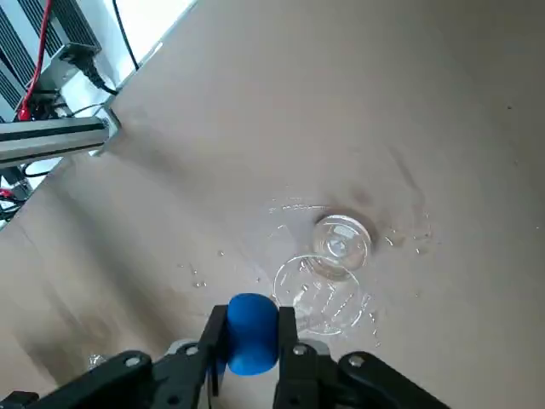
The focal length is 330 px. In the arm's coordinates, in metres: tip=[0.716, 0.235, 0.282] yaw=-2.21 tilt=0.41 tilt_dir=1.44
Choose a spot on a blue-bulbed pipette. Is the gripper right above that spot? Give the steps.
Blue-bulbed pipette: at (253, 345)
Where the gripper would land: (348, 184)
Gap right in the picture ≈ 0.009 m (as if seen from straight overhead; perspective puts the point's pixel left of the landing spot)
Gap up in the picture ≈ 0.008 m (as if seen from straight overhead; perspective puts the point's pixel below the landing spot)
Picture right, in the arm's axes = (cos(yaw), sin(yaw)) = (cos(-2.21), sin(-2.21)) = (-0.597, -0.803)
Picture up, in the arm's axes = (-sin(yaw), cos(yaw)) = (0.803, -0.597)
Move = gap right · picture right + gap up · picture up = 0.009 · (-0.597, -0.803) + 0.008 · (0.803, -0.597) = (0.001, -0.012) m
New position = tip + move = (0.716, 0.235) + (0.001, -0.012) = (0.717, 0.223) m
Length of the move = √(0.001² + (-0.012)²) = 0.012 m
Lined up (within 0.02 m)? 0.012 < 0.02, so yes
